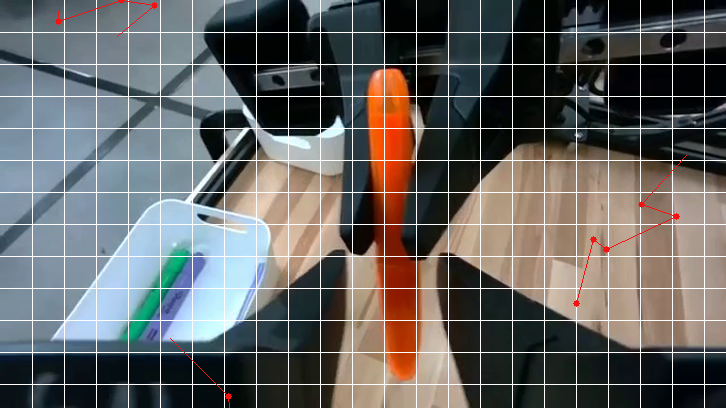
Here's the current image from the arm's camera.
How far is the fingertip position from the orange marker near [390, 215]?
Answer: 1 inch
